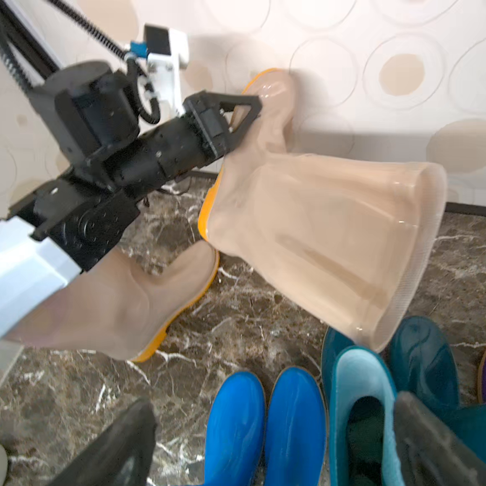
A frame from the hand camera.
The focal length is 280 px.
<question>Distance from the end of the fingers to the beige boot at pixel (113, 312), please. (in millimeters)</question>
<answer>~370 millimeters</answer>
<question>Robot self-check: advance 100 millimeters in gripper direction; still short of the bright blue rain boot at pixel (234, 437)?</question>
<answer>yes</answer>
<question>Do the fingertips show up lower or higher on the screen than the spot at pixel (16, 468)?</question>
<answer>higher</answer>
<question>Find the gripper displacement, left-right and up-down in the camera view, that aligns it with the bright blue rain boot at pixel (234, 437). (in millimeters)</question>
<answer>left 53 millimeters, down 283 millimeters</answer>
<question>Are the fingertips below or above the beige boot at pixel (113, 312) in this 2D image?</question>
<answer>below</answer>
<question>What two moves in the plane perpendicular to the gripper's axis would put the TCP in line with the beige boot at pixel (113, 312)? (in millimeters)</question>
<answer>left 224 millimeters, down 158 millimeters</answer>
